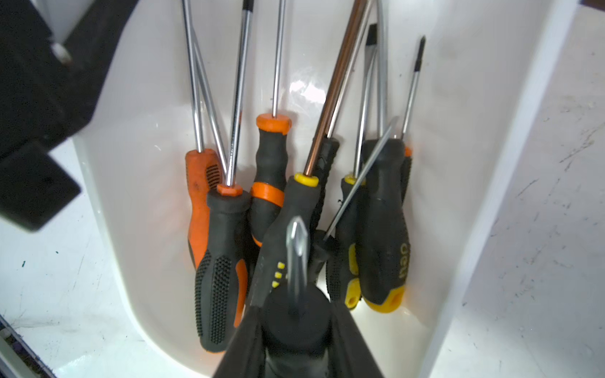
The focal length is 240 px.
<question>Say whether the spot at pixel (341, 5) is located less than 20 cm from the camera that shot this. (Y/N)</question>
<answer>Y</answer>
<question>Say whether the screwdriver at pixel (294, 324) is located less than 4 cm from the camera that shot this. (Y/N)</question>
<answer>N</answer>
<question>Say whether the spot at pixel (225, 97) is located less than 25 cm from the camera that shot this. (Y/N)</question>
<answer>Y</answer>
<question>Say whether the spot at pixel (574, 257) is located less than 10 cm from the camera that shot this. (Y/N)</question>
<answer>N</answer>
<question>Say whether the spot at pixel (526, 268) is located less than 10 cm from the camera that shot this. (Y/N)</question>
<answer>N</answer>
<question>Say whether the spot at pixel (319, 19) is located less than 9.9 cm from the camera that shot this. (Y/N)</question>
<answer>N</answer>
